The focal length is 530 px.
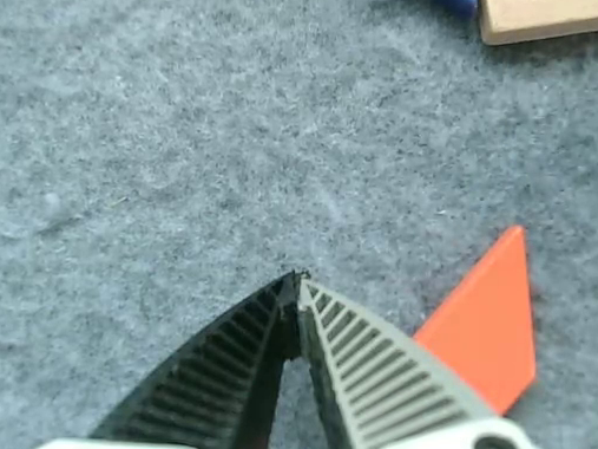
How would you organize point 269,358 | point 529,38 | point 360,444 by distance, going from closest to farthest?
point 360,444 < point 269,358 < point 529,38

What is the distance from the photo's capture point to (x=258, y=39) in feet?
0.449

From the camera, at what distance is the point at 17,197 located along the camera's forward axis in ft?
0.465

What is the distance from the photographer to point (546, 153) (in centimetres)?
12.7

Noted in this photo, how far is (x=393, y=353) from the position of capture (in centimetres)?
9.1

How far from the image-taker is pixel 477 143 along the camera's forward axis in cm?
12.9

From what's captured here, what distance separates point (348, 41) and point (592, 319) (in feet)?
0.296

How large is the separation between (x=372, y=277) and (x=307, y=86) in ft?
0.166

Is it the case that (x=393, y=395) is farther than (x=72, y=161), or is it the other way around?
(x=72, y=161)

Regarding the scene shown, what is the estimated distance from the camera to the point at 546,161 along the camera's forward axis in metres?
0.127

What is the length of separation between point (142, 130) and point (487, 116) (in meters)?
0.088

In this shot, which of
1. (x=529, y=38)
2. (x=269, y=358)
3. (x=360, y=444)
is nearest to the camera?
(x=360, y=444)

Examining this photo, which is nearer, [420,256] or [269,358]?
[269,358]

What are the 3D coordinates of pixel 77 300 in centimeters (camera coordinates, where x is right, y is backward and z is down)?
(-5.6, -13.9, 1.9)

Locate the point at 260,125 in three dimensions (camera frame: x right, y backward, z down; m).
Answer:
(-0.010, -0.136, -0.025)

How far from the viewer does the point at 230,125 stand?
0.137 meters

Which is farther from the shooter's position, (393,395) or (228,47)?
(228,47)

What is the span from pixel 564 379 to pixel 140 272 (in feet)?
0.349

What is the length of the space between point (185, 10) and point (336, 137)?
52 mm

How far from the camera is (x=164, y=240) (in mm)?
137

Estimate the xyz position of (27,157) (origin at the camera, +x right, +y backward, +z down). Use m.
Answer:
(-0.070, -0.142, -0.017)

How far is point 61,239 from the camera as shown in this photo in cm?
14.0

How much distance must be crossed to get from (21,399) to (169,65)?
92 millimetres
